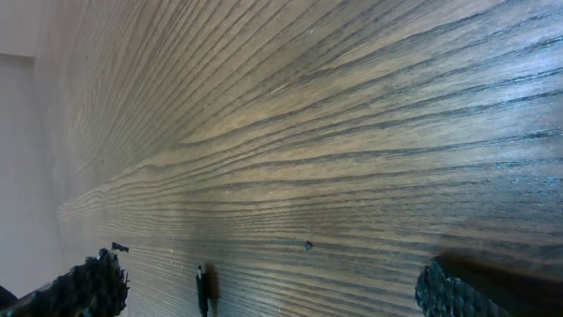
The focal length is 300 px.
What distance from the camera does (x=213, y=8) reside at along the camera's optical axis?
0.18 metres

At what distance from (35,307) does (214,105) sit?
5.57 inches

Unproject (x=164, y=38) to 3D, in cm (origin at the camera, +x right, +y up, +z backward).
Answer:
(-8.7, 9.0, -22.6)

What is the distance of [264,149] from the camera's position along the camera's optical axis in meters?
0.16

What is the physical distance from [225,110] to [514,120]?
0.453 feet

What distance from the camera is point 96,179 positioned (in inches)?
16.69

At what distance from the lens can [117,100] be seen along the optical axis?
321mm

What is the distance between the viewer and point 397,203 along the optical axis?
109 mm

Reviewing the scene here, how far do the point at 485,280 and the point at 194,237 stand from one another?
0.633 ft

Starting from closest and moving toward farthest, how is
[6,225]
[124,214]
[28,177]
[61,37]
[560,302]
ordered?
[560,302], [124,214], [61,37], [6,225], [28,177]

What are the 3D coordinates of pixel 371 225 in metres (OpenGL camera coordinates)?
(0.035, -0.026, -0.118)

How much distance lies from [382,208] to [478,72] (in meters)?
0.05

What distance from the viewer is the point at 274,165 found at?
6.03 inches

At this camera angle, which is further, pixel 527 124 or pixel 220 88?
pixel 220 88

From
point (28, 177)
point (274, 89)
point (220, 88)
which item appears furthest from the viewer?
point (28, 177)

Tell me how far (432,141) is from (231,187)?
0.391 feet

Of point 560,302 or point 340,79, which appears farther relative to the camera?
point 340,79

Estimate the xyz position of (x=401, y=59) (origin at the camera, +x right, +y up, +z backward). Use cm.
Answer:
(4.1, 3.3, -10.2)

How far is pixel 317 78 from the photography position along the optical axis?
12.8 cm

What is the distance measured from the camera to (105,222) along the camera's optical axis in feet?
1.35

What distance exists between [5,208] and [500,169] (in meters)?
0.97

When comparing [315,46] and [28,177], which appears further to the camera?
[28,177]

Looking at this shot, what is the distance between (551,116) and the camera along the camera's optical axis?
0.252 ft
